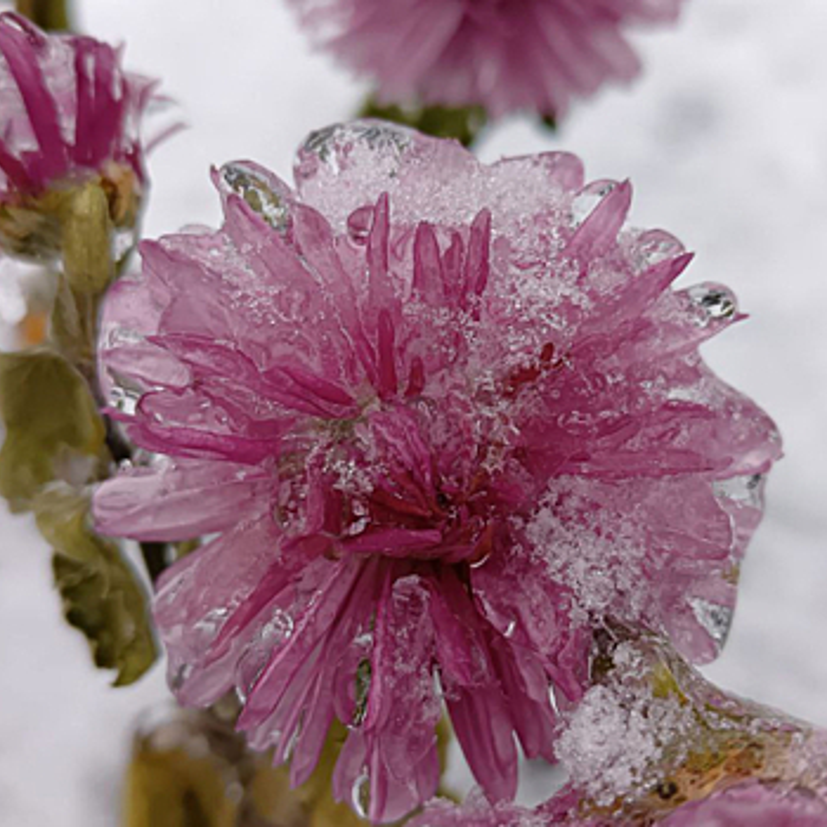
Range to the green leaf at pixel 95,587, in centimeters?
13.7 cm
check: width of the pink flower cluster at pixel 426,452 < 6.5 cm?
yep
